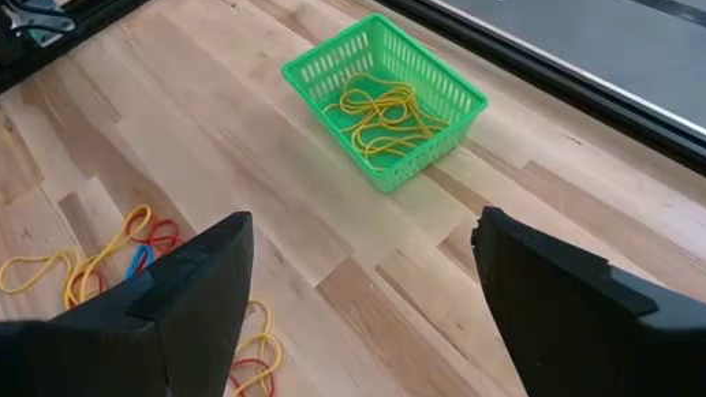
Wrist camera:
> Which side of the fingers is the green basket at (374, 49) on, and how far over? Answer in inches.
1.5 inches right to line up with the green basket.
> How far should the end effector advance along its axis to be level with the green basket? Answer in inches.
Roughly 14.1 inches ahead of the tips.
